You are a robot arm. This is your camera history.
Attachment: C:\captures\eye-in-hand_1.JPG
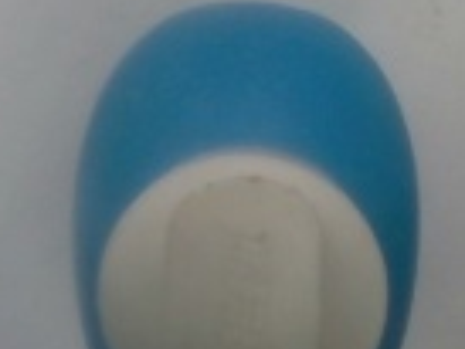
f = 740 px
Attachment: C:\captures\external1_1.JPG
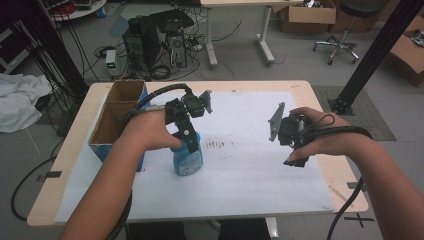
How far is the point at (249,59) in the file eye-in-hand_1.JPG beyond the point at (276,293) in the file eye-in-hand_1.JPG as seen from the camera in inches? Roughly 7 inches.
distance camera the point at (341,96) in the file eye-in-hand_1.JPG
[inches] Its depth is about 10 inches.
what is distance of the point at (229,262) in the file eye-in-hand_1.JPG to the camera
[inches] 3 inches or so.
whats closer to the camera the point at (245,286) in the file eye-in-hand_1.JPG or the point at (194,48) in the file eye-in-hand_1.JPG The point at (245,286) in the file eye-in-hand_1.JPG is nearer.
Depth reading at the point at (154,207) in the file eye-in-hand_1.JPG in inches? 3 inches or so.
